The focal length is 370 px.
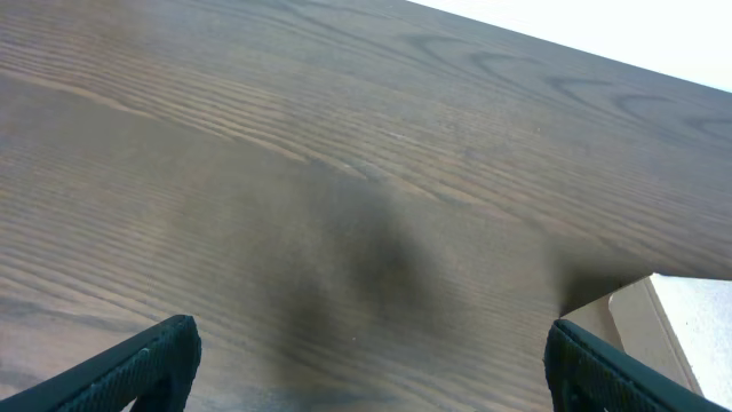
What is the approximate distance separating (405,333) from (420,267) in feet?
0.193

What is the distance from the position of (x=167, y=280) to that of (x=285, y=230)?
9.8 cm

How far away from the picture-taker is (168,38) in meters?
0.435

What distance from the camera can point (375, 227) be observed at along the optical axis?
0.336m

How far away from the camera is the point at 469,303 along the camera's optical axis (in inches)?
12.20

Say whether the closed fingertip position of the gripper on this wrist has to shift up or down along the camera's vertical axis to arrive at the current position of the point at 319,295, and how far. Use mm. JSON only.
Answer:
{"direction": "down", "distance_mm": 37}

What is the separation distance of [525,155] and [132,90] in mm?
427

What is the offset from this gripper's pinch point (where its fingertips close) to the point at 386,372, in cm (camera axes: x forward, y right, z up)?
(17.6, 1.3, -8.8)

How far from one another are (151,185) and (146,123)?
0.078m

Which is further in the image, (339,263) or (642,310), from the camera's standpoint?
(339,263)

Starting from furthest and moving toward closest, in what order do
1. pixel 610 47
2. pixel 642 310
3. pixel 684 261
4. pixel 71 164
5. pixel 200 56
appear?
pixel 610 47, pixel 200 56, pixel 684 261, pixel 71 164, pixel 642 310

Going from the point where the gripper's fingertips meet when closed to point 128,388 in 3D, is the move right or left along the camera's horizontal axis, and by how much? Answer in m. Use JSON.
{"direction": "left", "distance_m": 0.045}

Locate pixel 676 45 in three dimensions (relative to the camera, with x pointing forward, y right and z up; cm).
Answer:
(51.2, 42.8, 22.5)

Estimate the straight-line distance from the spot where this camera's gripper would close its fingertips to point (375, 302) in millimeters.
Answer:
208

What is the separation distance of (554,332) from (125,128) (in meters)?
0.399

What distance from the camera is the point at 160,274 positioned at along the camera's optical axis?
0.934 ft

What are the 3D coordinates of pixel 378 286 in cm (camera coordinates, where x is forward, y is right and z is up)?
(30.6, 0.7, -6.6)

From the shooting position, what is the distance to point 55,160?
324mm

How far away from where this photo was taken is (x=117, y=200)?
31.2 cm

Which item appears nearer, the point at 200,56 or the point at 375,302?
the point at 375,302

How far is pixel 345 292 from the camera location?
0.983ft

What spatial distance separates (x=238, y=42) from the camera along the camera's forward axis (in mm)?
448

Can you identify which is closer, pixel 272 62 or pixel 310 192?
pixel 310 192

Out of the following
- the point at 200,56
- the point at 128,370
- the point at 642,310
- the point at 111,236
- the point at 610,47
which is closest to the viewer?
the point at 128,370

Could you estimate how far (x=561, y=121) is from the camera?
1.494 feet

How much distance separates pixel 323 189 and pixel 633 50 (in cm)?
50.9

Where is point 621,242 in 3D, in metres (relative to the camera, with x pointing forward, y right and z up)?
(0.370, 0.253, -0.035)
